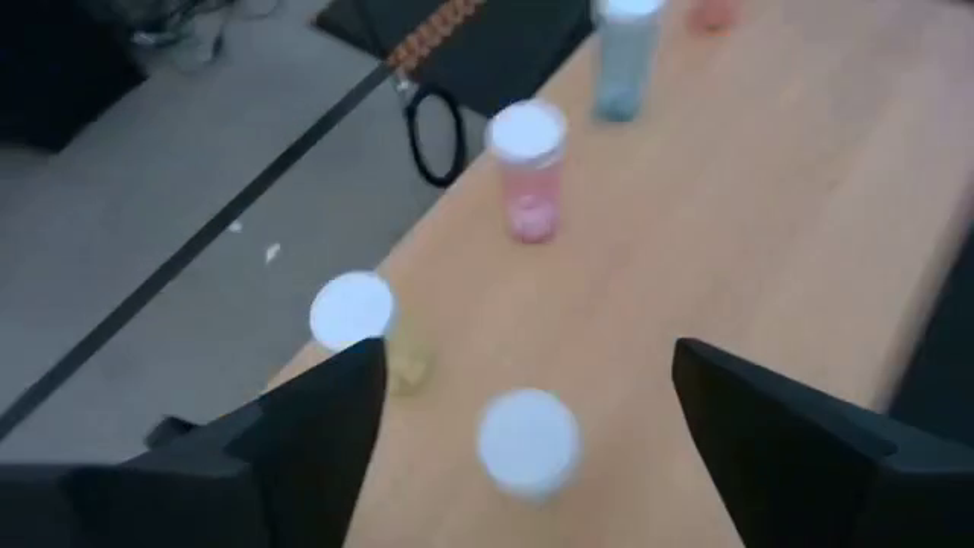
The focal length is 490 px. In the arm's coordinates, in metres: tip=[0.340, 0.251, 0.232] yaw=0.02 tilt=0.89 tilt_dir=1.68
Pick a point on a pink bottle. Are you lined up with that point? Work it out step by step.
Pink bottle: at (528, 128)
Spot straight below the gripper: (540, 400)
Offset right in the image ≈ 0.001 m
Offset up in the image ≈ 0.096 m
Image right, in the arm's axes = (cos(yaw), sin(yaw)) = (cos(0.02), sin(0.02)) = (1.000, 0.020)
Image up, in the arm's axes = (-sin(yaw), cos(yaw)) = (-0.020, 1.000)
Move = offset right × image right + offset up × image up = 0.001 × (1.000, 0.020) + 0.096 × (-0.020, 1.000) = (-0.001, 0.096) m
Target = tip + move = (0.340, 0.251) + (-0.001, 0.096) = (0.339, 0.347) m
Length of the move = √((-0.001)² + 0.096²) = 0.096 m
Lined up (within 0.02 m)? 0.096 ≥ 0.02, so no
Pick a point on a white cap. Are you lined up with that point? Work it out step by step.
White cap: at (353, 306)
Spot straight below the gripper: (540, 400)
Offset right in the image ≈ -0.055 m
Offset up in the image ≈ 0.030 m
Image right, in the arm's axes = (cos(yaw), sin(yaw)) = (cos(0.02), sin(0.02)) = (1.000, 0.020)
Image up, in the arm's axes = (-sin(yaw), cos(yaw)) = (-0.020, 1.000)
Move = offset right × image right + offset up × image up = -0.055 × (1.000, 0.020) + 0.030 × (-0.020, 1.000) = (-0.056, 0.029) m
Target = tip + move = (0.340, 0.251) + (-0.056, 0.029) = (0.284, 0.280) m
Length of the move = √((-0.056)² + 0.029²) = 0.063 m
Lined up (within 0.02 m)? 0.063 ≥ 0.02, so no
